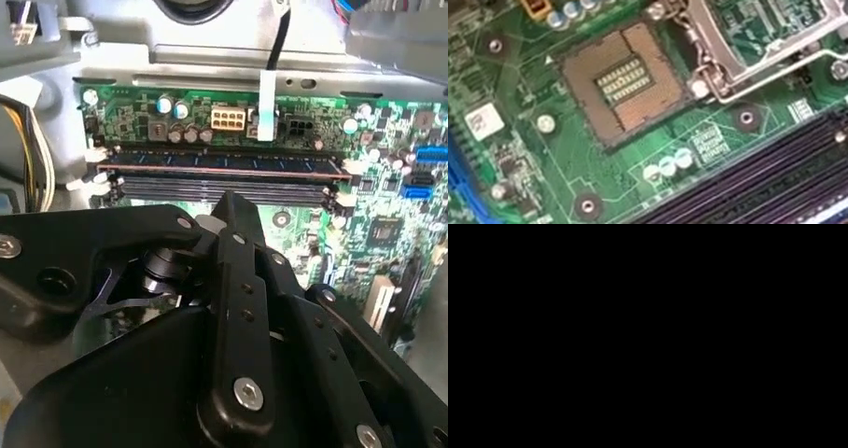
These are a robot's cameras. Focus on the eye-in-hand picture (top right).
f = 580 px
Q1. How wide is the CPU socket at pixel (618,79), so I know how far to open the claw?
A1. Approx. 0.040 metres

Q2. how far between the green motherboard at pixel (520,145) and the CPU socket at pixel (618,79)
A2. Approx. 0.049 metres

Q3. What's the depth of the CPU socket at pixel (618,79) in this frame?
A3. Approx. 0.236 metres

